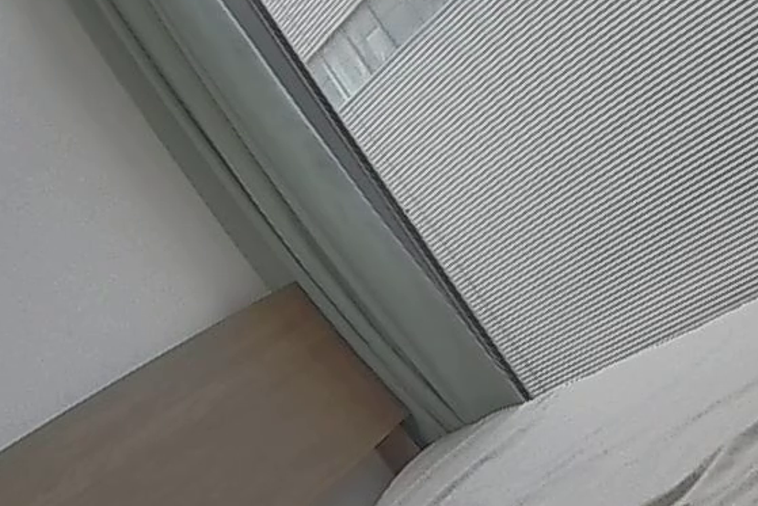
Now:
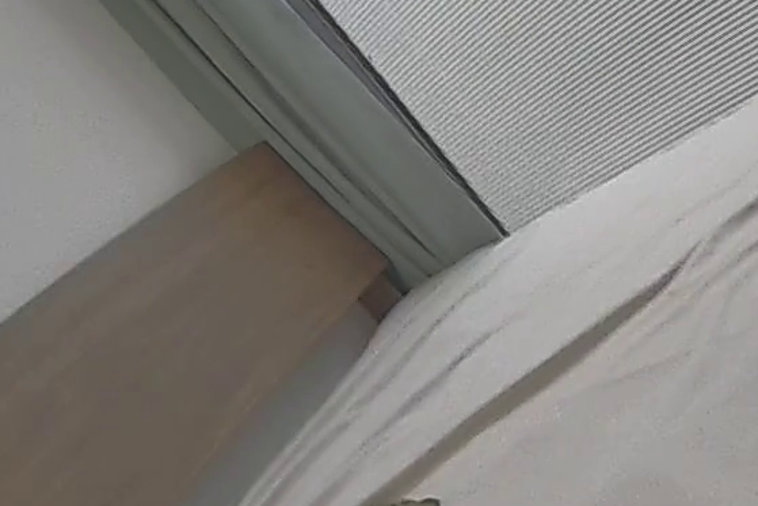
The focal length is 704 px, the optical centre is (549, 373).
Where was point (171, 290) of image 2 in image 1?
[190, 426]
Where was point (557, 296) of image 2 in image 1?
[574, 483]
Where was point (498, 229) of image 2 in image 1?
[519, 392]
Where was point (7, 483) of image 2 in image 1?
out of view
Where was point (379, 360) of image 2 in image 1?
out of view
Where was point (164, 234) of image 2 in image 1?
[189, 368]
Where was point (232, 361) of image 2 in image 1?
[243, 503]
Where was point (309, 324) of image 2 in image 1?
[324, 472]
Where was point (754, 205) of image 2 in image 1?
out of view
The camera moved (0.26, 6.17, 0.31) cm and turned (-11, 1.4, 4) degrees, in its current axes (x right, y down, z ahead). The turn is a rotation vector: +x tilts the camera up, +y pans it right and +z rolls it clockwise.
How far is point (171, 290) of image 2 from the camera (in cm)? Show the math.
In image 1: (190, 426)
Lens distortion: too large to triangulate
Estimated depth: about 115.0 cm
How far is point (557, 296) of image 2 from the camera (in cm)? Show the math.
In image 1: (574, 483)
Lens distortion: small
Corrected for the turn = (574, 483) rotated by (11, -1.4, -4) degrees = (559, 346)
Parallax in y = 346 - 296 = 50 px
Pixels from centre = 346 - 373 = -27 px
Depth = (focal length * move down - pixels from centre * move ahead) / parallax = (704 * 6.17 - (-27) * 0.31) / 50 = (4343.68 - (-8.37)) / 50 = 4352.05 / 50 = 87.0 cm
